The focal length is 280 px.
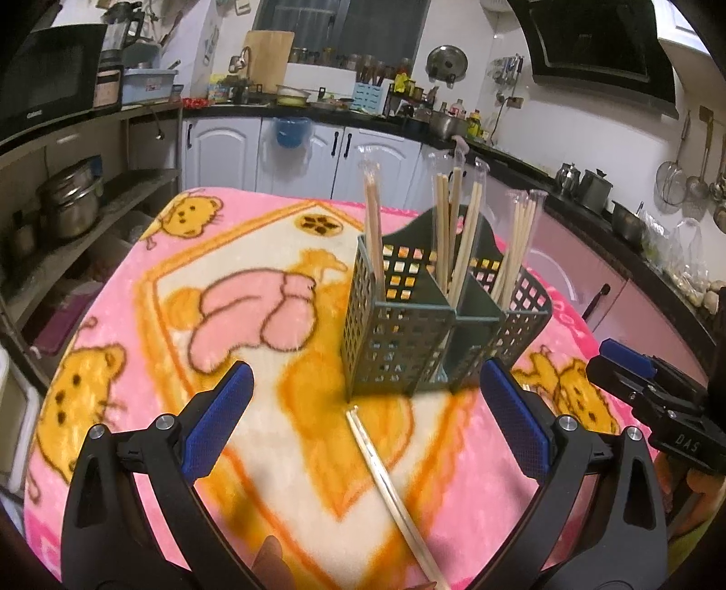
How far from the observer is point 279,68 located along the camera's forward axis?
4.306 feet

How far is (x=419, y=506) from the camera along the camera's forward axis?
163 mm

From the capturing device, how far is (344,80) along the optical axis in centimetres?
146.0

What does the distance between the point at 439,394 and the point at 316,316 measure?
0.519ft

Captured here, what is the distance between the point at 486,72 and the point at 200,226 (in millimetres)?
2118

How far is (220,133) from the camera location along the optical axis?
3.584 ft

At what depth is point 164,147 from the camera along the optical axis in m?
1.03

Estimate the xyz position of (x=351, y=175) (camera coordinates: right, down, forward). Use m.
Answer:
(-0.058, -0.587, 1.370)

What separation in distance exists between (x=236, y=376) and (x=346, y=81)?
1959 millimetres

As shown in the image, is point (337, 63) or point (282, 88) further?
point (337, 63)

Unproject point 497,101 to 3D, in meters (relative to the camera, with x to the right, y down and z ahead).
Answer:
(0.893, -1.245, 1.390)

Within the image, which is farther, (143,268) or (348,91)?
(348,91)

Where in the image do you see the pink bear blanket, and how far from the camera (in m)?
(136, 295), 0.261 m

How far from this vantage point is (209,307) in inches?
11.12

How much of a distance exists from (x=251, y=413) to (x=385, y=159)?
54.46 inches

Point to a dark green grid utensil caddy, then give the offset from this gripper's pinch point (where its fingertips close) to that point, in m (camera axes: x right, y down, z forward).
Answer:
(399, 336), offset (0.027, -0.001, 0.068)

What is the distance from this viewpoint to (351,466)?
0.603ft

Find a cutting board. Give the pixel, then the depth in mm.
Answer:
[268,59], 1249 mm

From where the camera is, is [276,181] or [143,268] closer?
[143,268]

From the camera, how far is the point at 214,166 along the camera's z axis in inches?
46.75
